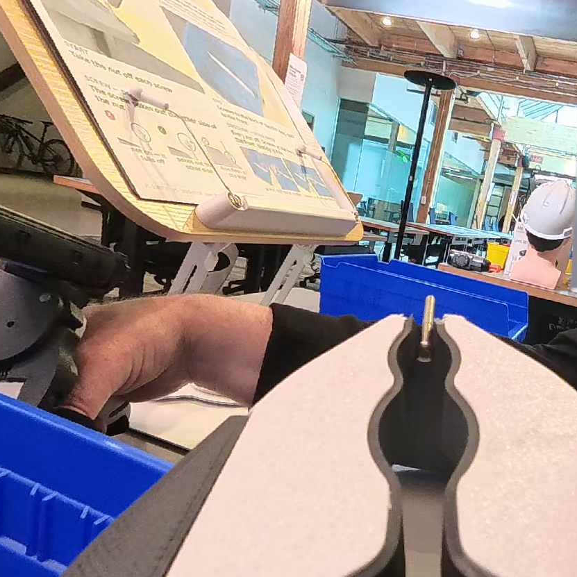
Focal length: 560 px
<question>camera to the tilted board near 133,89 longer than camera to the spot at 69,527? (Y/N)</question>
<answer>Y</answer>
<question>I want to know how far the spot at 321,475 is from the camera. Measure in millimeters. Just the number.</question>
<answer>81</answer>
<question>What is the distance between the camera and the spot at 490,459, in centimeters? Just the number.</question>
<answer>7.8</answer>
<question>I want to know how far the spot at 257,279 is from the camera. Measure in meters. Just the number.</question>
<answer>2.069</answer>
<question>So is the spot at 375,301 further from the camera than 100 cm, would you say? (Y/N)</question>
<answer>N</answer>
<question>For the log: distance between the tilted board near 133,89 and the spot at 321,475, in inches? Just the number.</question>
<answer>14.9</answer>
